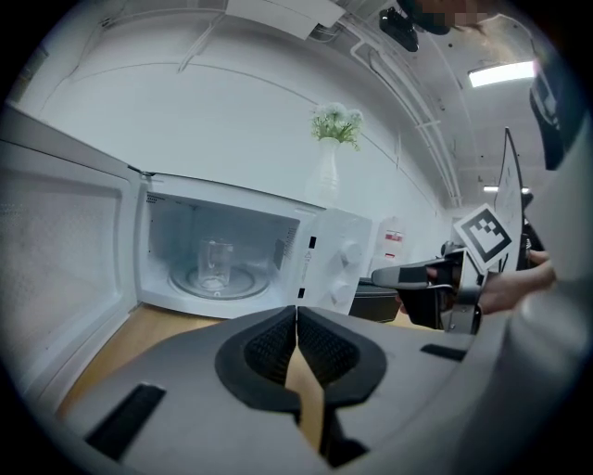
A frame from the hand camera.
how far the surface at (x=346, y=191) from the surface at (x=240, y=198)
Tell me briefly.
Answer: roughly 126.4 cm
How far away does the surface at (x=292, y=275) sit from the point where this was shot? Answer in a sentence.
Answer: It's 26.0 cm away.
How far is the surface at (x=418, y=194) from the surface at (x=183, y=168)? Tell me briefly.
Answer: About 330.4 cm, straight-line.
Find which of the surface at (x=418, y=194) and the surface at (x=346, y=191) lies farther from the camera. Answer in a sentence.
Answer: I think the surface at (x=418, y=194).
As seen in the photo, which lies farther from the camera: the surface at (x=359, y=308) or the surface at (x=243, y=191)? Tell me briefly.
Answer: The surface at (x=359, y=308), I'd say.
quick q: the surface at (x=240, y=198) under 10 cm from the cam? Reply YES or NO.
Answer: NO
